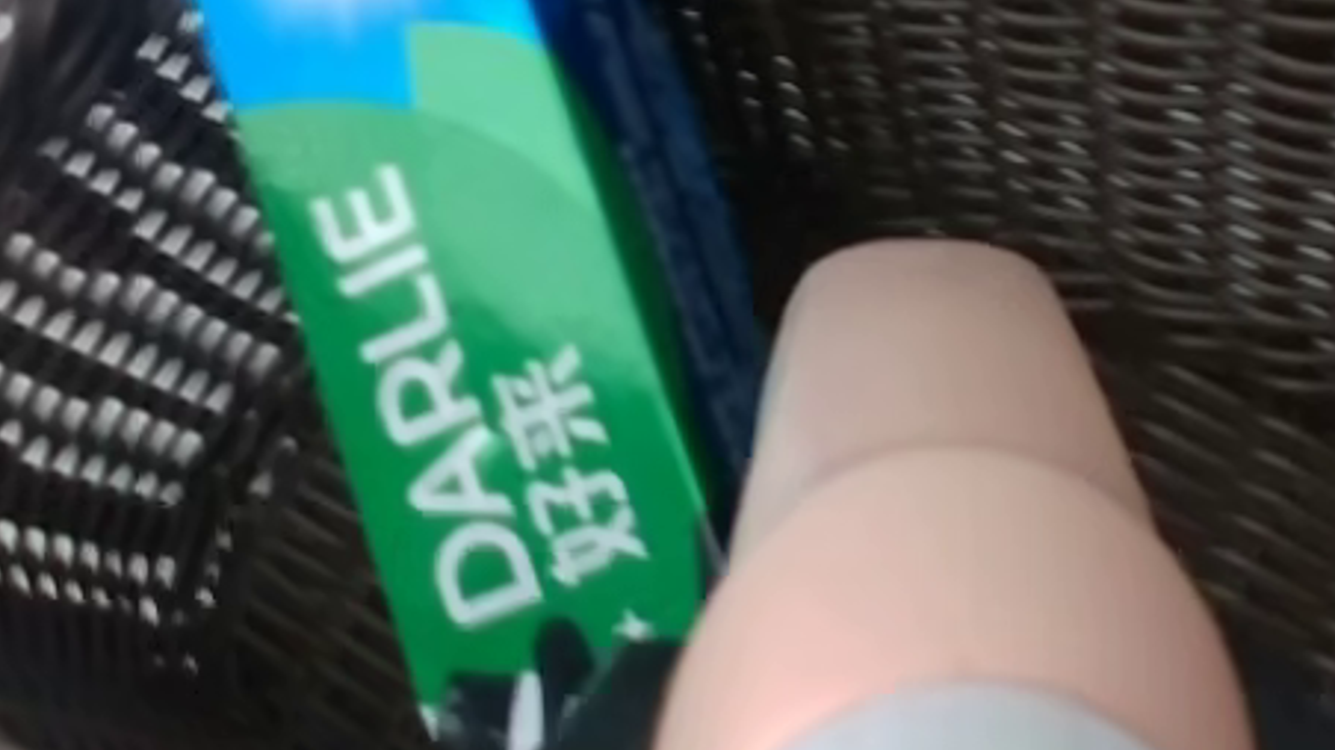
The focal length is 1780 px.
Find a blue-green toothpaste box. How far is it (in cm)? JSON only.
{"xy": [471, 143], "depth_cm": 25.8}
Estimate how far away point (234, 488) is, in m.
0.354
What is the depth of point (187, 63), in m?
0.326
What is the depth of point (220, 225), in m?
0.339
